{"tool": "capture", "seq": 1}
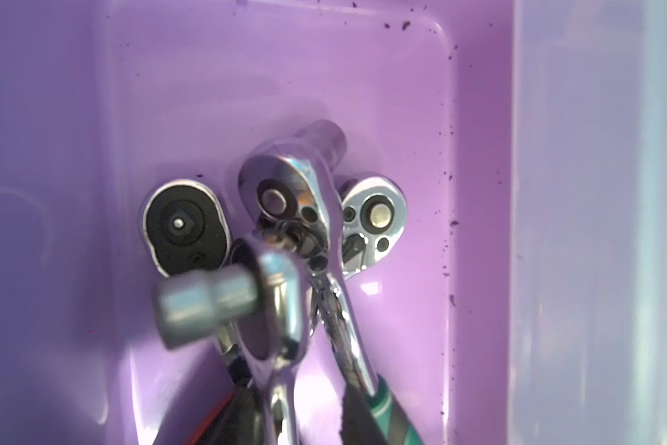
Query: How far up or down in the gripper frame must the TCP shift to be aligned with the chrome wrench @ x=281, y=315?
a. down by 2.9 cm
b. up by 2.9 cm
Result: b
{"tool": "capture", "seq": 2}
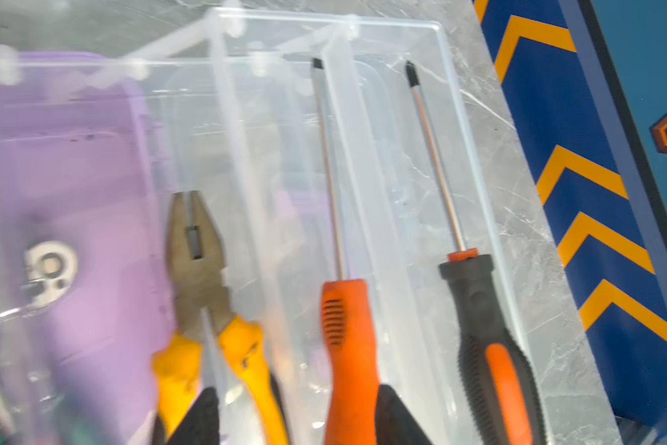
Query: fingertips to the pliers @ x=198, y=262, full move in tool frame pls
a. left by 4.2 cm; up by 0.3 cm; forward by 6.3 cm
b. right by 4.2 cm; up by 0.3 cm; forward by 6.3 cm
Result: a
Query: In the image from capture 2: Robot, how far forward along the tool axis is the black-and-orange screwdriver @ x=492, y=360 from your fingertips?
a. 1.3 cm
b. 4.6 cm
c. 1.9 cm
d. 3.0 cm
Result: b
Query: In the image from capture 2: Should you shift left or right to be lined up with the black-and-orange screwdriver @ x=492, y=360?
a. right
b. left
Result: a
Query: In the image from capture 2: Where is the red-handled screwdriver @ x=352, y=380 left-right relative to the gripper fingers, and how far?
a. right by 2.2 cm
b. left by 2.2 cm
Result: a
